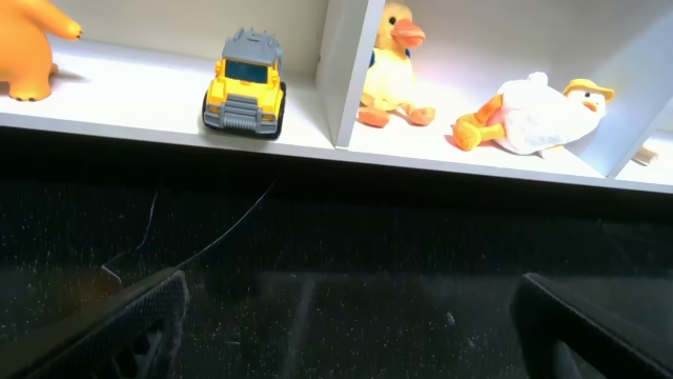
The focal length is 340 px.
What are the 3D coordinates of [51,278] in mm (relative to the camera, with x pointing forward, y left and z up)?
(243, 201, -64)

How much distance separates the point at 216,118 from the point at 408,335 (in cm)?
22.3

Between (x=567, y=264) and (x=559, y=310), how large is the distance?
37.3 cm

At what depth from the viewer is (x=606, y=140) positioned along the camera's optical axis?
37.2 cm

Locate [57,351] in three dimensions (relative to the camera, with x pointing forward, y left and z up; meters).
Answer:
(0.062, 0.050, -0.030)

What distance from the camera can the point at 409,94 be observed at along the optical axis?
14.52 inches

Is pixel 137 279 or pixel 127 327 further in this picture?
pixel 137 279

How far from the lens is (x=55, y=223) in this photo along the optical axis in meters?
0.28

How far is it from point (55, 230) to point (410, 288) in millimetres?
305

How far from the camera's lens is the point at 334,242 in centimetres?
33.5

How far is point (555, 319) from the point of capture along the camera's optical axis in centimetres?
7.8

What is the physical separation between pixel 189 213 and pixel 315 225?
0.405 feet

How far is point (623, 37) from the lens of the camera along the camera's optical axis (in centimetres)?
36.4

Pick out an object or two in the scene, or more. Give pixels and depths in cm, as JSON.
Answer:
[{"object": "yellow toy truck", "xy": [245, 85], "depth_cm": 26.0}]

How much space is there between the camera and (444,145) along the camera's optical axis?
349 millimetres

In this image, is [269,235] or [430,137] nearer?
[269,235]

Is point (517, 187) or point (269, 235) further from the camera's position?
point (517, 187)

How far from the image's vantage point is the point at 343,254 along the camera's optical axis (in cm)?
32.5
